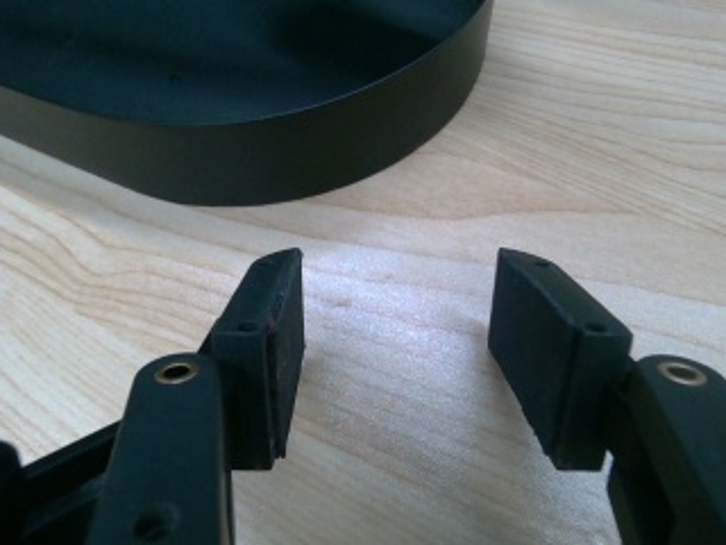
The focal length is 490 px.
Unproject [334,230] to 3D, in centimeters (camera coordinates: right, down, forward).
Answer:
(-0.7, -1.1, 13.0)

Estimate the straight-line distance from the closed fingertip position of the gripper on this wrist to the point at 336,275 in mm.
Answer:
19

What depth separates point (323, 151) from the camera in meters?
0.122

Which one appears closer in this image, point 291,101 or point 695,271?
point 695,271

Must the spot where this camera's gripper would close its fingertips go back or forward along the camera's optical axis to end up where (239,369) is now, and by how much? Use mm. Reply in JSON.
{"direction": "back", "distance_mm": 43}

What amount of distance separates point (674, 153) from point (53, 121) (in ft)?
0.551

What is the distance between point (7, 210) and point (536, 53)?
0.562 feet

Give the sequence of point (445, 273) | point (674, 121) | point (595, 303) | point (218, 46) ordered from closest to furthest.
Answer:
point (595, 303) < point (445, 273) < point (674, 121) < point (218, 46)

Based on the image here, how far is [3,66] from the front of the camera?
0.572 ft

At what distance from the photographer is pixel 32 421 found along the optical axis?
4.28 inches

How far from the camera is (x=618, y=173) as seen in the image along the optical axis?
0.135 metres

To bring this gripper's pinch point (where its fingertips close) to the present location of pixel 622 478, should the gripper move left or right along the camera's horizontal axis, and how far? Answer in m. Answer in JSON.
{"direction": "right", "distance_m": 0.028}

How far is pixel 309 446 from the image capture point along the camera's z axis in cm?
10.2

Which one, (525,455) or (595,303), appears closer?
(595,303)

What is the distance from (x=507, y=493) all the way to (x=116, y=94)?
0.164 meters

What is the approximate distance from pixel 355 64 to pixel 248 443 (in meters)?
0.131

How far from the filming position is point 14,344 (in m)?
0.119

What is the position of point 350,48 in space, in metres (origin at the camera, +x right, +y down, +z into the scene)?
(-0.004, -0.076, 0.167)

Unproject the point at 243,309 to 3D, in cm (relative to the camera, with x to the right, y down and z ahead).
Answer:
(-1.8, 0.6, 7.4)

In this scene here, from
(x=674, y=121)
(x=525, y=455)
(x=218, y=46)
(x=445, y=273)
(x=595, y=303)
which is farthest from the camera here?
(x=218, y=46)

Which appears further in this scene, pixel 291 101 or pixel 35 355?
pixel 291 101

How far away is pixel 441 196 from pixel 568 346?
0.234 feet

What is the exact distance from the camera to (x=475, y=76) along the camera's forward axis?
15.3 centimetres

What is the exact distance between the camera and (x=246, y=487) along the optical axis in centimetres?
9.9

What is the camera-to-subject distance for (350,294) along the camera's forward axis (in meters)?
0.120

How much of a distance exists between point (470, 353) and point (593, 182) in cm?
6.1

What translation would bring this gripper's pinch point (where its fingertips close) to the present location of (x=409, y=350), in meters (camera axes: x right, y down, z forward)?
(0.003, 0.011, -0.001)
